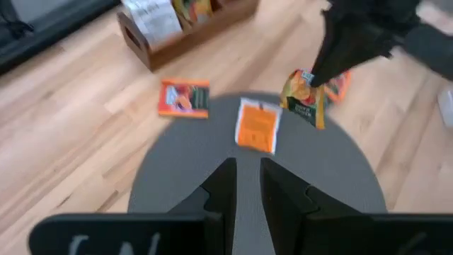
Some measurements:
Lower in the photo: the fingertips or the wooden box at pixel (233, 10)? In the photo, the fingertips appear lower than the wooden box at pixel (233, 10).
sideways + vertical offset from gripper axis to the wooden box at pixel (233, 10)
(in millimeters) Aligning the claw with the wooden box at pixel (233, 10) in gripper coordinates takes 2 mm to the left and 114 mm up.
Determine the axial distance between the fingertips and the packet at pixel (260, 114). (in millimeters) Roughly 258 mm.
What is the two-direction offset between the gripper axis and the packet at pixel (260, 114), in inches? Aligning the claw with the packet at pixel (260, 114) in the tool frame takes 1.6 in to the right and 1.9 in down.
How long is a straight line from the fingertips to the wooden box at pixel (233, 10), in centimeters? Distance is 36.5 cm.
